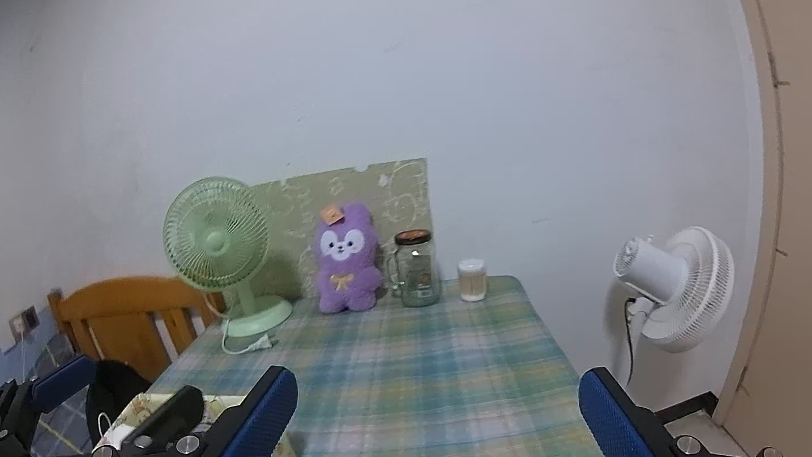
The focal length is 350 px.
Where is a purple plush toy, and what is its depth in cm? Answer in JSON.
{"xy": [343, 248], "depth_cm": 68.0}
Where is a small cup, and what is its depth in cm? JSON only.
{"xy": [473, 271], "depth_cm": 66.7}
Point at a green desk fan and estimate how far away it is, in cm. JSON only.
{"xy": [214, 227], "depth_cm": 52.5}
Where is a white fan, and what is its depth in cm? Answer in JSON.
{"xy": [683, 281], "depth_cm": 60.4}
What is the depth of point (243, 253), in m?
0.570
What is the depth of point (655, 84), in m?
0.659
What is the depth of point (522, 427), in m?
0.357
